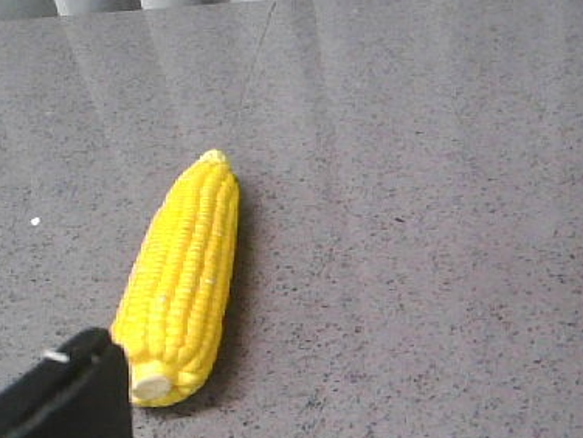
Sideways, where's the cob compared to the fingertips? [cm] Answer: Looks like 8.8 cm to the left.
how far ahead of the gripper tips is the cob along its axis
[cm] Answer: About 19.5 cm.
